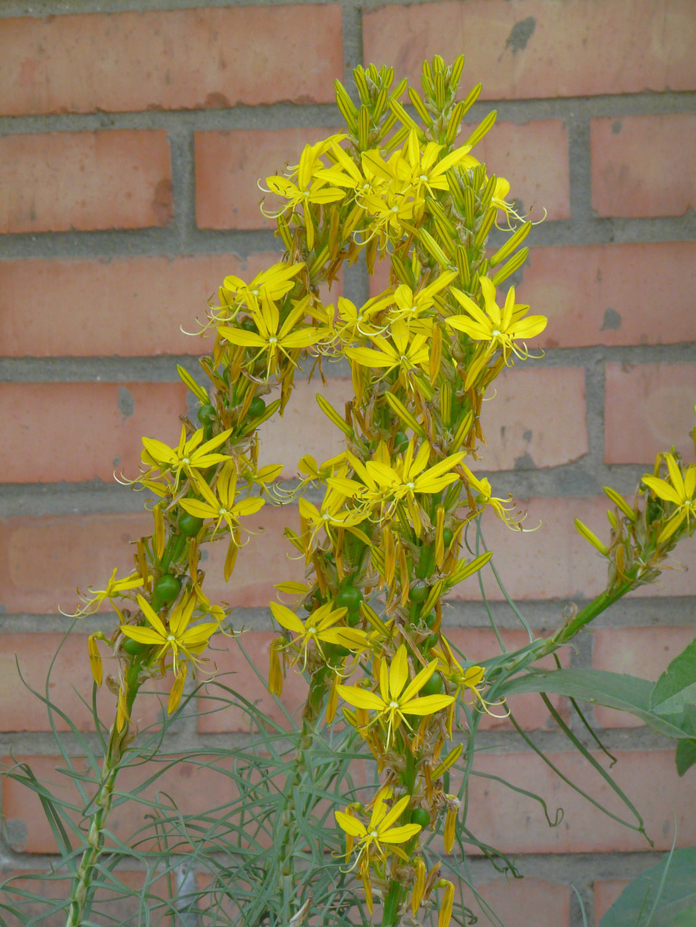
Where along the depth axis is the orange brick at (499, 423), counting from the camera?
Estimated at 757mm.

